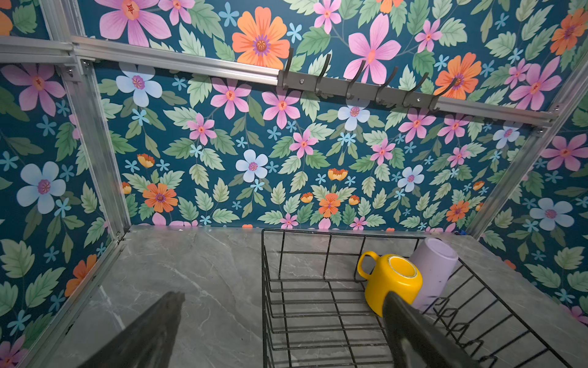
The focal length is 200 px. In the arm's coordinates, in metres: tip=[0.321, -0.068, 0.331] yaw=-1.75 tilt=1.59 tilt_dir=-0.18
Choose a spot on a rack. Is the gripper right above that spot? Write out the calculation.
Rack: at (323, 328)
Going straight down, the gripper lands: below the picture
Error right in the picture ≈ 0.133 m
Error up in the picture ≈ 0.188 m
Picture right, in the arm's axes = (cos(yaw), sin(yaw)) = (cos(-1.75), sin(-1.75)) = (-0.178, -0.984)
Picture up, in the arm's axes = (-sin(yaw), cos(yaw)) = (0.984, -0.178)
Move = error right × picture right + error up × picture up = 0.133 × (-0.178, -0.984) + 0.188 × (0.984, -0.178) = (0.161, -0.164) m
New position = tip + move = (0.321, -0.068) + (0.161, -0.164) = (0.482, -0.232) m
Length of the move = √(0.161² + (-0.164)²) = 0.230 m
Lined up (within 0.02 m)? 0.230 ≥ 0.02, so no
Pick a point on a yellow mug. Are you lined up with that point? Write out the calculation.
Yellow mug: at (395, 275)
Going straight down, the gripper lands: below the picture
Error right in the picture ≈ 0.243 m
Error up in the picture ≈ 0.209 m
Picture right, in the arm's axes = (cos(yaw), sin(yaw)) = (cos(-1.75), sin(-1.75)) = (-0.178, -0.984)
Picture up, in the arm's axes = (-sin(yaw), cos(yaw)) = (0.984, -0.178)
Move = error right × picture right + error up × picture up = 0.243 × (-0.178, -0.984) + 0.209 × (0.984, -0.178) = (0.162, -0.276) m
New position = tip + move = (0.321, -0.068) + (0.162, -0.276) = (0.483, -0.344) m
Length of the move = √(0.162² + (-0.276)²) = 0.320 m
Lined up (within 0.02 m)? 0.320 ≥ 0.02, so no
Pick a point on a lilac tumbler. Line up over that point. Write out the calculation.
Lilac tumbler: at (433, 257)
Going straight down, the gripper lands: below the picture
Error right in the picture ≈ 0.329 m
Error up in the picture ≈ 0.237 m
Picture right, in the arm's axes = (cos(yaw), sin(yaw)) = (cos(-1.75), sin(-1.75)) = (-0.178, -0.984)
Picture up, in the arm's axes = (-sin(yaw), cos(yaw)) = (0.984, -0.178)
Move = error right × picture right + error up × picture up = 0.329 × (-0.178, -0.984) + 0.237 × (0.984, -0.178) = (0.175, -0.366) m
New position = tip + move = (0.321, -0.068) + (0.175, -0.366) = (0.496, -0.434) m
Length of the move = √(0.175² + (-0.366)²) = 0.406 m
Lined up before the move (within 0.02 m)? 0.406 ≥ 0.02, so no
